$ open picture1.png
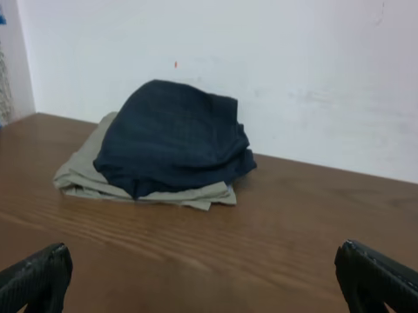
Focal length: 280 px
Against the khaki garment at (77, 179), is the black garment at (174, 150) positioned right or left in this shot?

right

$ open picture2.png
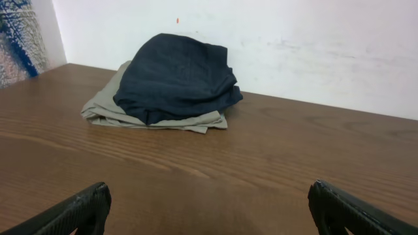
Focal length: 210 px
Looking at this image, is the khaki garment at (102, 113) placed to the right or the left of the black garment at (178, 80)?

left

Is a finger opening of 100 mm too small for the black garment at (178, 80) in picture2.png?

yes

